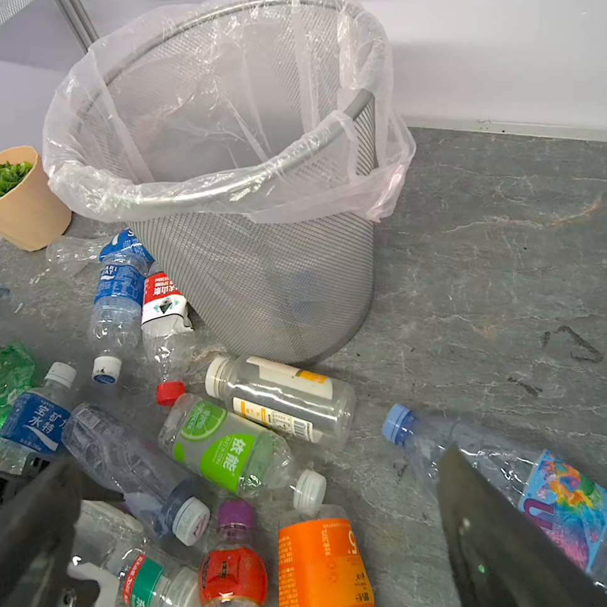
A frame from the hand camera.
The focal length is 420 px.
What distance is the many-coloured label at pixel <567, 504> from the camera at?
~11.9 in
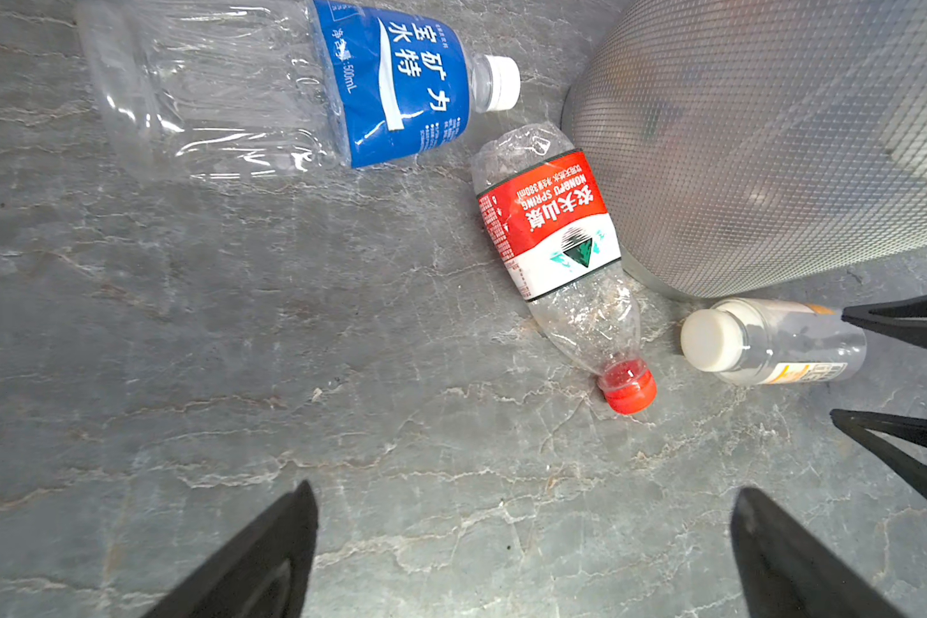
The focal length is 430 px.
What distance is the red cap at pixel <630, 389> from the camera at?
~10.2 in
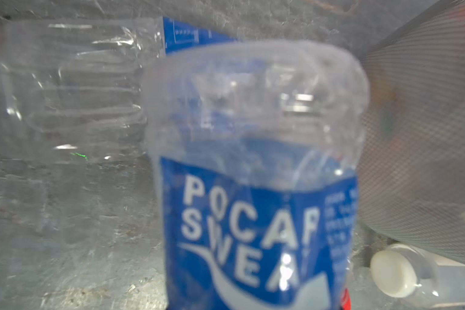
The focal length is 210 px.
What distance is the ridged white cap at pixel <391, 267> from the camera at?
~8.3 in
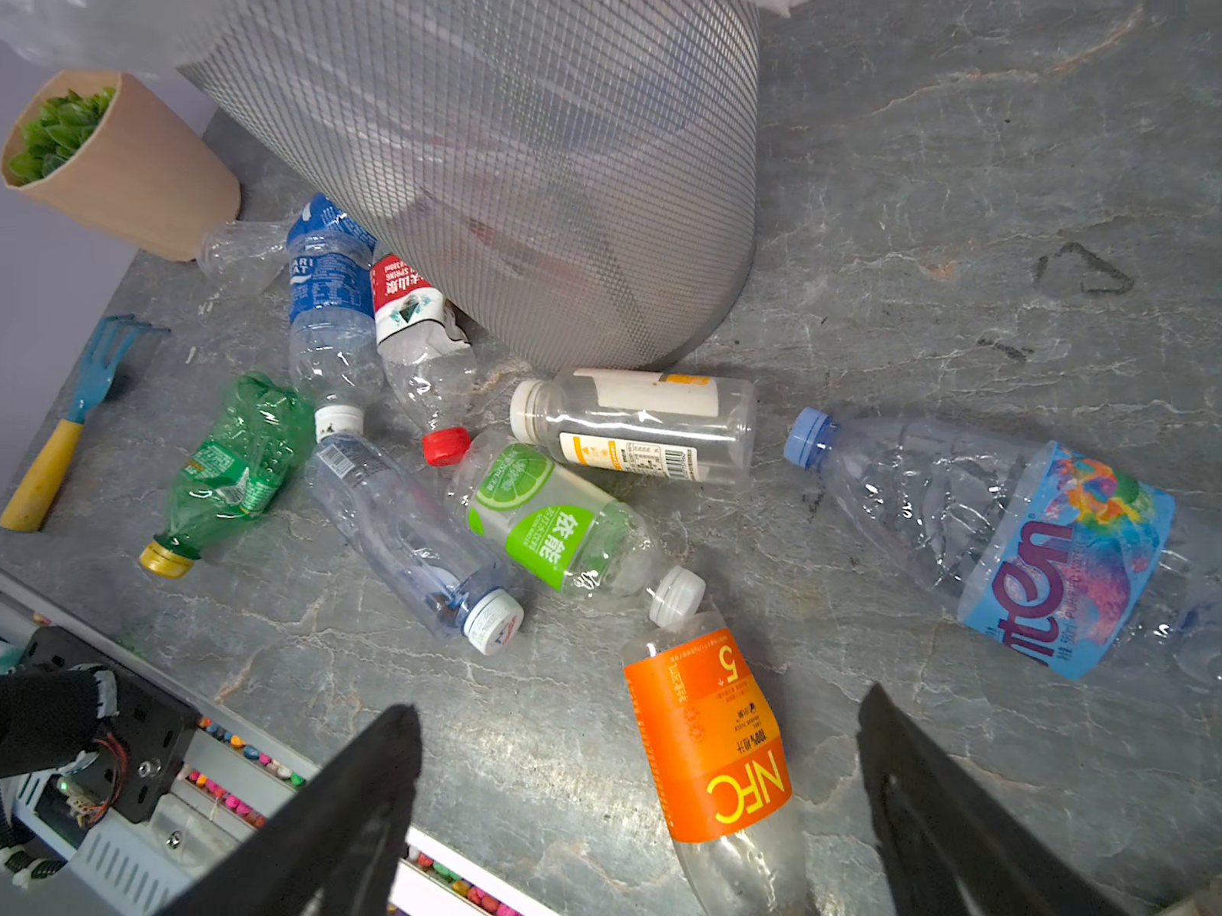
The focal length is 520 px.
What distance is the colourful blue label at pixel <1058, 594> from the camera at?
~9.0 in
